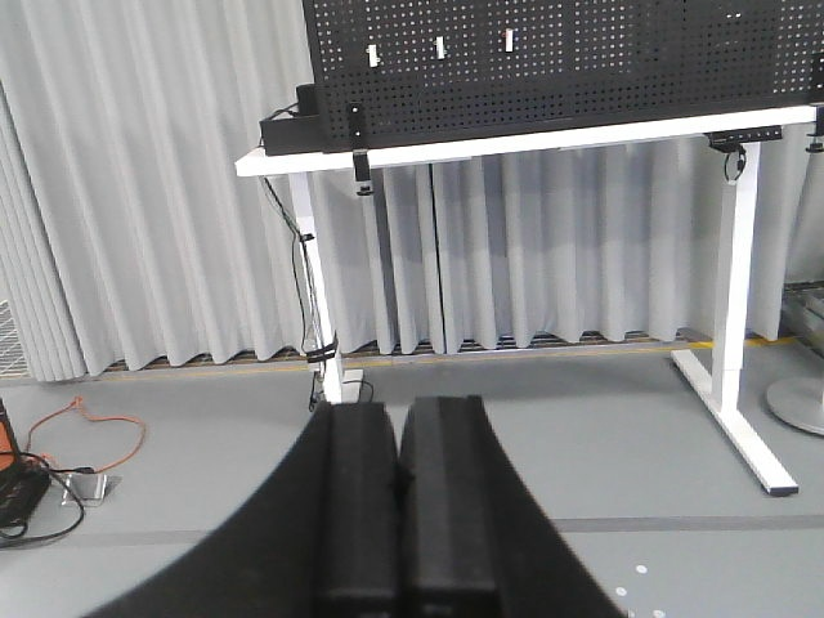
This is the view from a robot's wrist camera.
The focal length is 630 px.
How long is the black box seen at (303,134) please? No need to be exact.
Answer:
5 inches.
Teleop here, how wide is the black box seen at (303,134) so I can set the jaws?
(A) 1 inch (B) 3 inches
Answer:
B
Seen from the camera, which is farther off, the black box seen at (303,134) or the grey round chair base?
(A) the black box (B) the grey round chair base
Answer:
B
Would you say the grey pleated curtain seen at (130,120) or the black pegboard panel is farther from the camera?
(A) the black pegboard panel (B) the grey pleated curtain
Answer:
B
